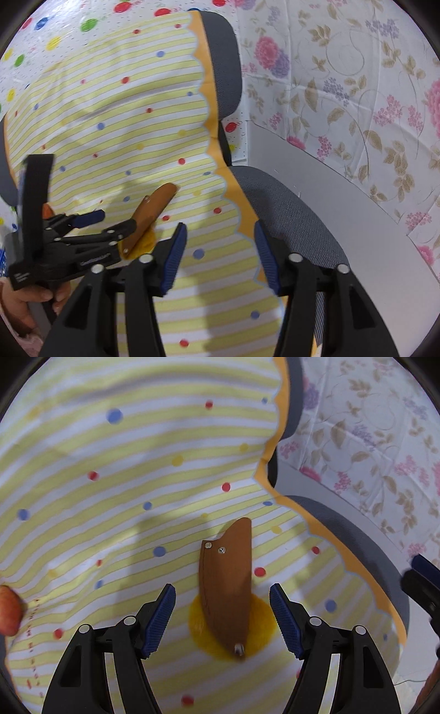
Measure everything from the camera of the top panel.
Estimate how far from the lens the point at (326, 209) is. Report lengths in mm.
431 millimeters

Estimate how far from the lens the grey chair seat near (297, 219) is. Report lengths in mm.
208 millimeters

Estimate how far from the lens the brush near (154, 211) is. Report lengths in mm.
254 millimeters

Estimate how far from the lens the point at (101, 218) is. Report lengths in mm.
207 millimeters

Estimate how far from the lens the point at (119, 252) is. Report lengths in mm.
124 millimeters

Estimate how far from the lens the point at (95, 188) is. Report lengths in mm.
308 millimeters

